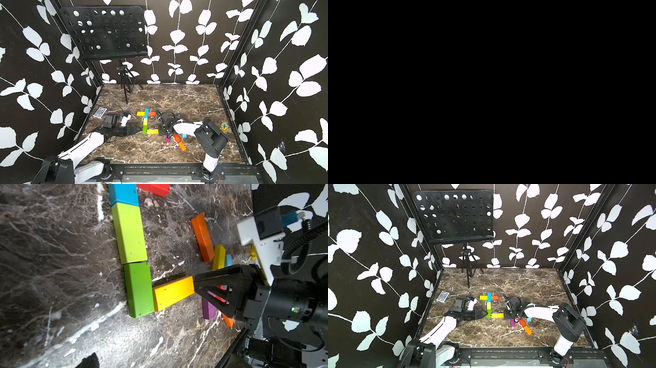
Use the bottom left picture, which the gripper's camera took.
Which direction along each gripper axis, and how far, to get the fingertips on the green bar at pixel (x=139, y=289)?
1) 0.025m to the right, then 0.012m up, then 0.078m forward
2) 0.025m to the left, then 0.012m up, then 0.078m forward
2
